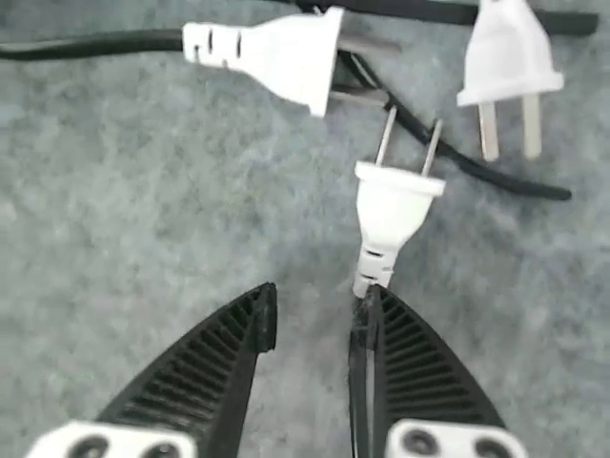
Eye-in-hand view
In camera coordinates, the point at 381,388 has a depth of 9 cm.
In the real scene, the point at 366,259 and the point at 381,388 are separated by 4 cm, point to point.
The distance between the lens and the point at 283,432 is 14 cm.
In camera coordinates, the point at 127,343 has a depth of 13 cm.
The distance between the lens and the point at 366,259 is 13 cm.
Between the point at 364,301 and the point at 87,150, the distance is 9 cm.
